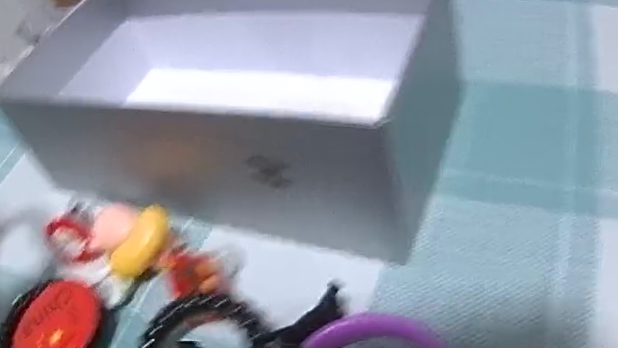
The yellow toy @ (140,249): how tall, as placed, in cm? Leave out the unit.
2.0
